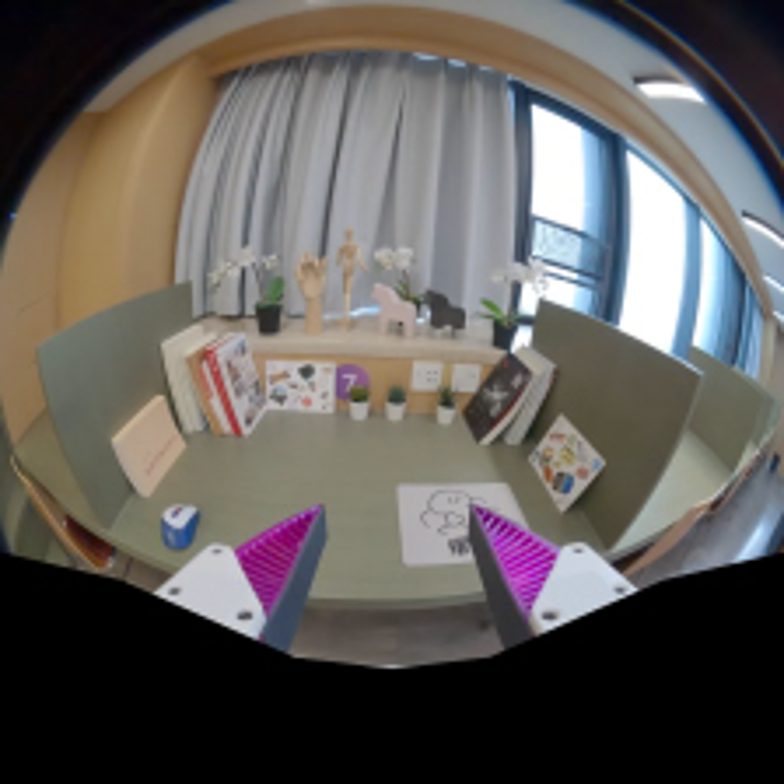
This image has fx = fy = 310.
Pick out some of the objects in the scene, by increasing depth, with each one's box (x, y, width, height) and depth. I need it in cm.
book: [112, 396, 74, 101], 51.9 cm
white paper drawing: [399, 483, 129, 84], 55.4 cm
book: [528, 413, 78, 98], 61.4 cm
book: [161, 326, 45, 108], 62.8 cm
book: [186, 332, 38, 102], 64.3 cm
book: [206, 332, 60, 102], 70.4 cm
book: [504, 346, 52, 98], 70.7 cm
wooden hand model: [294, 252, 32, 84], 79.9 cm
book: [462, 354, 70, 90], 80.1 cm
small potted plant: [256, 276, 28, 56], 83.3 cm
small potted plant: [350, 385, 18, 35], 86.0 cm
small potted plant: [385, 385, 21, 35], 86.2 cm
book: [266, 360, 70, 53], 86.6 cm
small potted plant: [438, 385, 17, 39], 88.2 cm
white potted orchid: [480, 259, 66, 91], 88.5 cm
pink horse figurine: [371, 284, 45, 52], 89.1 cm
wooden mannequin: [336, 228, 32, 98], 89.9 cm
white potted orchid: [374, 248, 46, 64], 90.3 cm
black horse figurine: [424, 290, 42, 42], 90.7 cm

